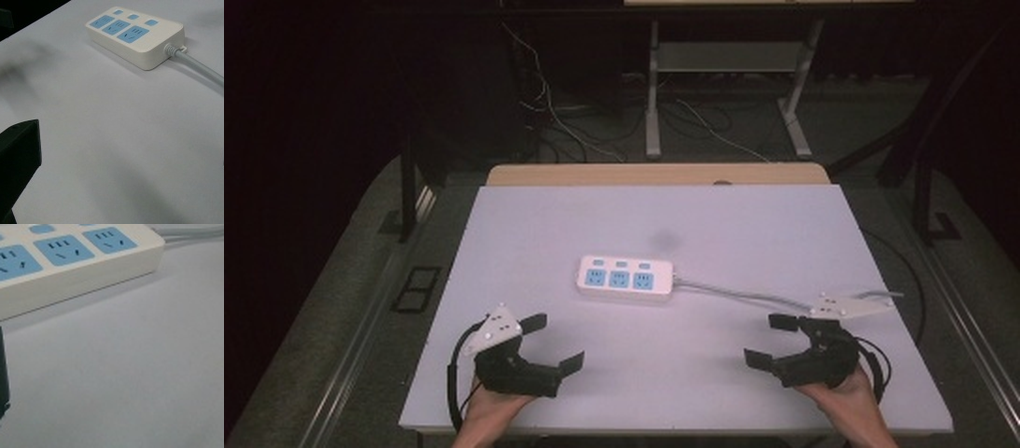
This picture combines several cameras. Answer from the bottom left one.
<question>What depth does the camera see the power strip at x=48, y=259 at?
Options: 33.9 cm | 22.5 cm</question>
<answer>22.5 cm</answer>
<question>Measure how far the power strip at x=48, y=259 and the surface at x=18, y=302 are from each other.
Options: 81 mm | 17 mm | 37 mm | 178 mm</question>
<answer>37 mm</answer>
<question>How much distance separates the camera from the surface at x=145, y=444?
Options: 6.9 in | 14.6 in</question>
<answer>6.9 in</answer>
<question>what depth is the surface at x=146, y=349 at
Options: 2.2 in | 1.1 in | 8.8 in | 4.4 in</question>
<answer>8.8 in</answer>
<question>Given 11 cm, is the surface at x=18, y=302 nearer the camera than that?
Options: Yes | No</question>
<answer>No</answer>
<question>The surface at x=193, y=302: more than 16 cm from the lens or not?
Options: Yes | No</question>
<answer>Yes</answer>
